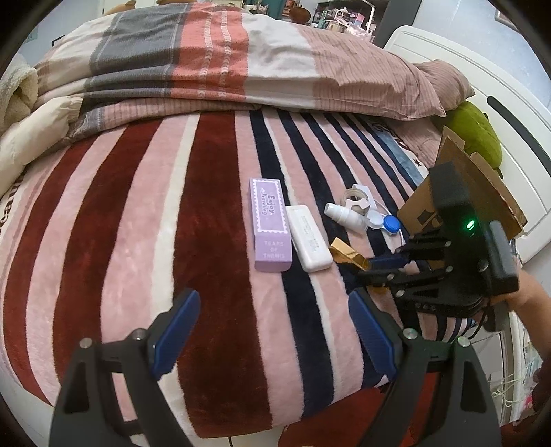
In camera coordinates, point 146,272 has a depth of 173 mm.
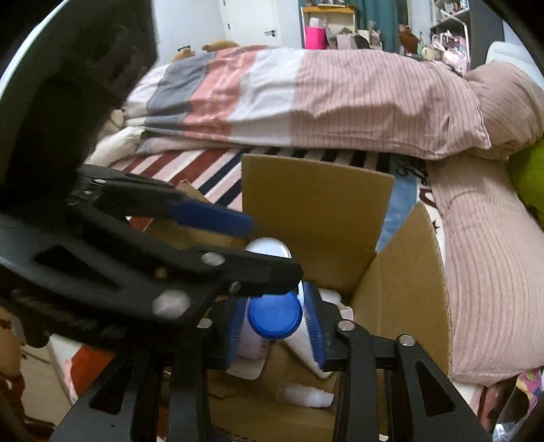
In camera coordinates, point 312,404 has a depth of 156 mm.
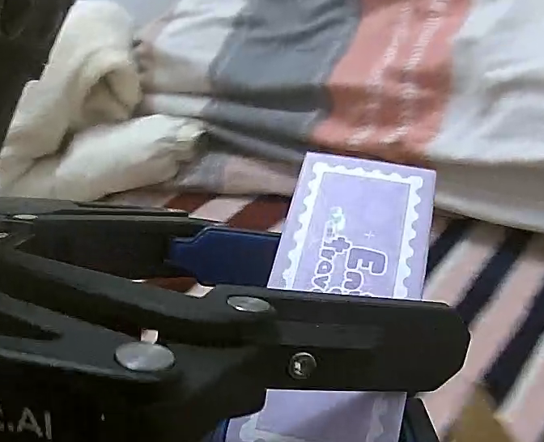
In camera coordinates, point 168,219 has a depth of 135 mm.
